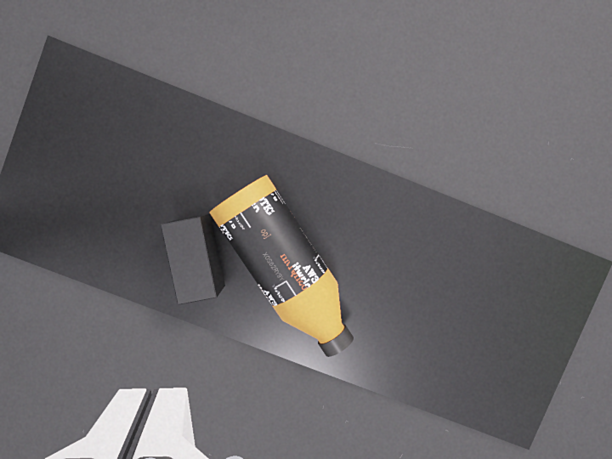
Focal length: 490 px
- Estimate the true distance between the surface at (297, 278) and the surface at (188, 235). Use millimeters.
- 97 mm
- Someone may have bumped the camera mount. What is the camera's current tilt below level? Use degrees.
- 85 degrees
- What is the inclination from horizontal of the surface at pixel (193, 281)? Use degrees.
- 0 degrees
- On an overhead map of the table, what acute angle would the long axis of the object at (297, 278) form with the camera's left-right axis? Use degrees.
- 57 degrees
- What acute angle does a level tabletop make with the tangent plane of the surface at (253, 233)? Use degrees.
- 8 degrees
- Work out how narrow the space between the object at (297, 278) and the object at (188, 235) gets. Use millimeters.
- 5 mm
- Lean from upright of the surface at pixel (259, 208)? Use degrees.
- 68 degrees
